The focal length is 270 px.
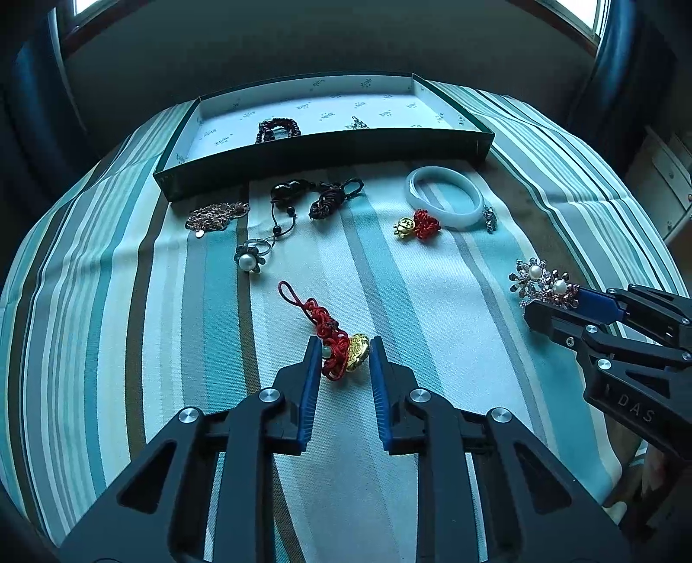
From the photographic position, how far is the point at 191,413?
64 mm

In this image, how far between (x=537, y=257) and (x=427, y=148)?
140 mm

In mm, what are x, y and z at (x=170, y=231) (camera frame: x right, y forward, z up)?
(-143, 181, 40)

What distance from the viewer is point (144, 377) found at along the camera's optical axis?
4.79 inches

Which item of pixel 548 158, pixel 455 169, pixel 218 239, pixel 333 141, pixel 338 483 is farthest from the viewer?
pixel 548 158

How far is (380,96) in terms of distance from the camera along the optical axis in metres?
0.322

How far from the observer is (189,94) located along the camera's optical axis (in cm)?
49.7

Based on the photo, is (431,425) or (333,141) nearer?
(431,425)

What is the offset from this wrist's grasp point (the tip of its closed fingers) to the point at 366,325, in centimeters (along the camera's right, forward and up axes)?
(1.1, 1.5, 1.0)

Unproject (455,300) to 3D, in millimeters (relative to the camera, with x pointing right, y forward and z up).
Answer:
(68, 155, -12)

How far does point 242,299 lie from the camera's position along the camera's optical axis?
153 mm

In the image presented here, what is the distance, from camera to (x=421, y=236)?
0.175 m

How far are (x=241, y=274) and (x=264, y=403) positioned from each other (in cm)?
10.7

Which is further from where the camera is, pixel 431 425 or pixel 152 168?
pixel 152 168

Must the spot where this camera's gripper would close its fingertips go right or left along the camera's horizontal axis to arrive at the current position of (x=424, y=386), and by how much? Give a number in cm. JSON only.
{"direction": "right", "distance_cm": 4.2}

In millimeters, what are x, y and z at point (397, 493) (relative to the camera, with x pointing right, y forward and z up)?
(25, 98, -105)

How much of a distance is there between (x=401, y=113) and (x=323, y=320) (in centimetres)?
29.2

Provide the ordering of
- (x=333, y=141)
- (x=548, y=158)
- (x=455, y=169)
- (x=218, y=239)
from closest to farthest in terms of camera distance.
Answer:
1. (x=218, y=239)
2. (x=333, y=141)
3. (x=455, y=169)
4. (x=548, y=158)

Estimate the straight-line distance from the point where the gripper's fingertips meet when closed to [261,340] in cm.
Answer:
4.8

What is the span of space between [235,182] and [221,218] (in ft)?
0.151

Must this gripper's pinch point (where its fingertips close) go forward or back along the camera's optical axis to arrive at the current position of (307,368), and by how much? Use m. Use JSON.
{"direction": "back", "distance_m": 0.035}

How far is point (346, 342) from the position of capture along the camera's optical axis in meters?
0.130

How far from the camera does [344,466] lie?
0.349 ft

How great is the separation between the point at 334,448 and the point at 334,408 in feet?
0.069

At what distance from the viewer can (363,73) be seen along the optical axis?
310 millimetres

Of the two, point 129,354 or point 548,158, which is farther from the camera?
point 548,158

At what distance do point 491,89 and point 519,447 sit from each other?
0.991 meters
